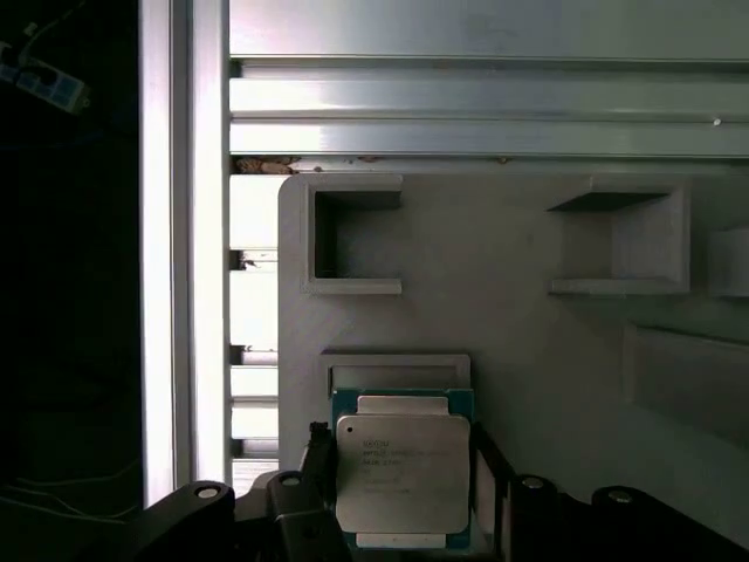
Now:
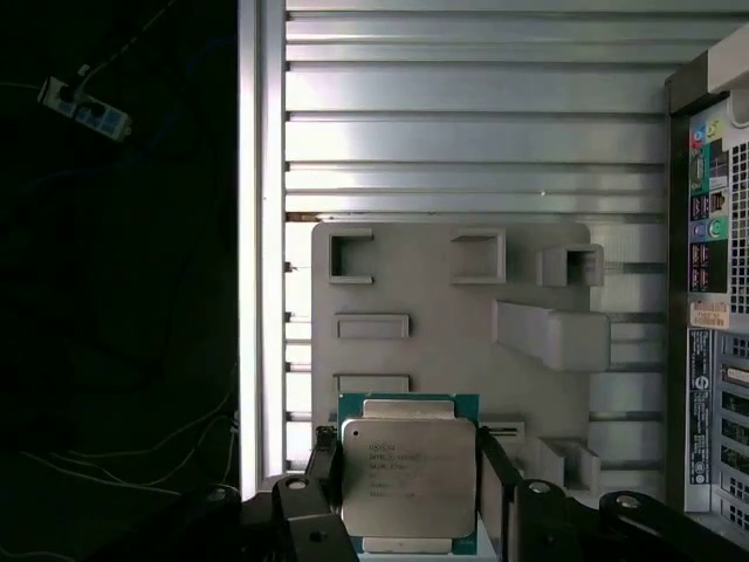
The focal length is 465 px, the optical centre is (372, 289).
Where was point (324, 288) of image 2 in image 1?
[302, 299]
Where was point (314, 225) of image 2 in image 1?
[283, 179]
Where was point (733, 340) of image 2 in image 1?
out of view
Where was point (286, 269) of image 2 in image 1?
[233, 265]
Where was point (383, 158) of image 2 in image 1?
[417, 54]
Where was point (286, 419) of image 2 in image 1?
hidden
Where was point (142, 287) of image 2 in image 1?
[103, 287]
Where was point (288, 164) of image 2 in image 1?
[237, 65]
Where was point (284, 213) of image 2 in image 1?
[229, 158]
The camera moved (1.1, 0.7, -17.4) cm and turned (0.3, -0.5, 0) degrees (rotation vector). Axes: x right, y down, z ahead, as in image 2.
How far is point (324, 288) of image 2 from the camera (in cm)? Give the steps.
In image 1: (302, 299)
Lens distortion: small
Corrected for the turn = (302, 299) rotated by (-0.3, 0.5, 0) degrees = (306, 301)
Shift in x = 306 - 324 = -18 px
Pixels from centre = 306 - 372 = -66 px
Depth = (focal length * move right - pixels from centre * move ahead) / shift = (465 * 1.1 - (-66) * (-17.4)) / (-18) = (511.5 - 1148.4) / (-18) = -636.9 / (-18) = 35.4 cm
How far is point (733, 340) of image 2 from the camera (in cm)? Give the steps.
In image 1: out of view, so can't triangulate
Depth ≈ 33.1 cm
